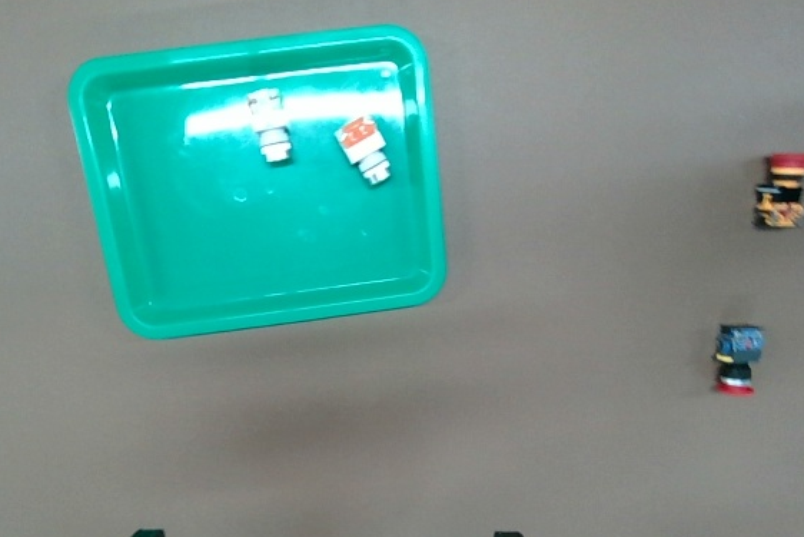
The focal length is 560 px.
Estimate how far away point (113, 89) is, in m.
0.523
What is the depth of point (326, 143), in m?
0.553
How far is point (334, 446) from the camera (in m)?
0.632
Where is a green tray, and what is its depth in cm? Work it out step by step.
Position in the image: (249, 258)
Opposite edges: (91, 203), (437, 160)
Size in the image = √((437 − 91)² + (203 − 160)²) = 349 px
Actual size ≈ 33.4 cm
Depth = focal length × actual size / size in the image = 560 × 33.4 / 349 = 53.6 cm
